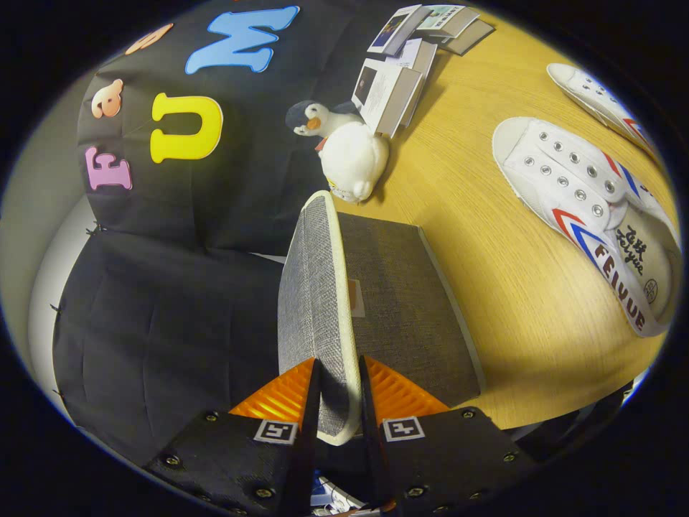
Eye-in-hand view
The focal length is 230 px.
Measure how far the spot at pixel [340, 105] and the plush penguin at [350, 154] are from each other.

It's about 18.7cm.

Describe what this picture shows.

A gripper with orange fingers is at the edge of a grey fabric box on a wooden table, with a toy, some books, a pair of sneakers and colourful letters on black cloth around it.

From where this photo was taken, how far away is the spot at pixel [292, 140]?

Around 69.8cm.

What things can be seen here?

Grey fabric box, plush penguin, white shoes, books, colourful letters, table, gripper

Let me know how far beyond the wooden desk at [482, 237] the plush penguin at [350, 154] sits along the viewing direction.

15.9cm behind.

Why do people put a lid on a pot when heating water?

A lid keeps the heat in, so the water boils faster.

